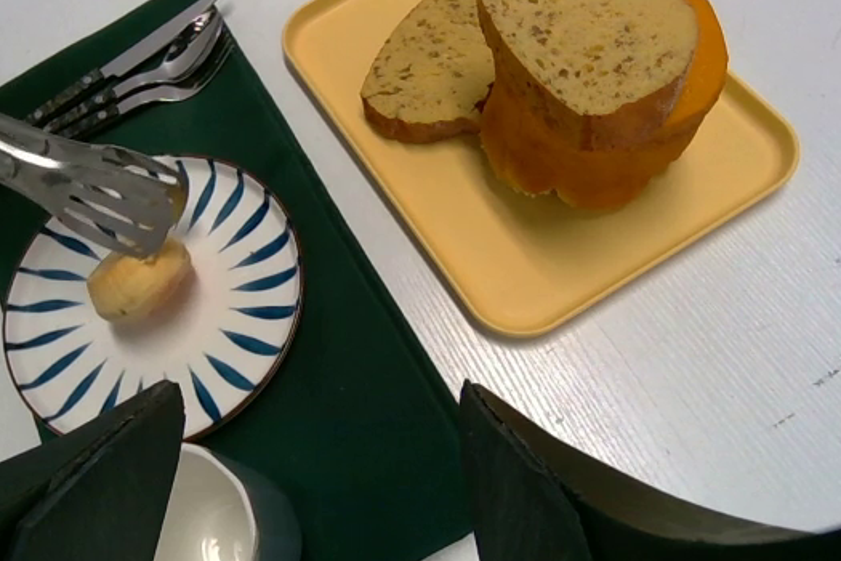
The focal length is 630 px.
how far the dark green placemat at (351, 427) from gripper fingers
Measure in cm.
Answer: 21.0 cm.
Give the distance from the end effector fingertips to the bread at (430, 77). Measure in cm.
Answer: 32.6 cm.
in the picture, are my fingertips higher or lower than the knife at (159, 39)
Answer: Lower.
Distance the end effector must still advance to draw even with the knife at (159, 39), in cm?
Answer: 39.4 cm.
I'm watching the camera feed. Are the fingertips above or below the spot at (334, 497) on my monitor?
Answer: Above.
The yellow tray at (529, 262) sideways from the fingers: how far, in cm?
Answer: 11.7 cm to the right.
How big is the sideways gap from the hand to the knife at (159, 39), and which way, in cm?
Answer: 14.1 cm to the left.
